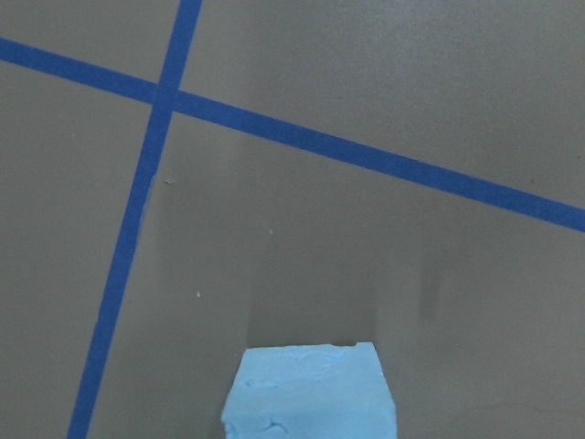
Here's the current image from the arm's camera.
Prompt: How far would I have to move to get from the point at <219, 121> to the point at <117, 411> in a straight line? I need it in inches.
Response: Roughly 5.8 inches.

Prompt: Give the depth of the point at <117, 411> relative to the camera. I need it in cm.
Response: It's about 20.2 centimetres away.

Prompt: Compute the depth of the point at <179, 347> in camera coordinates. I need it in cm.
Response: I'd say 19.8 centimetres.

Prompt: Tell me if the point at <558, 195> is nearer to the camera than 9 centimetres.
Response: no

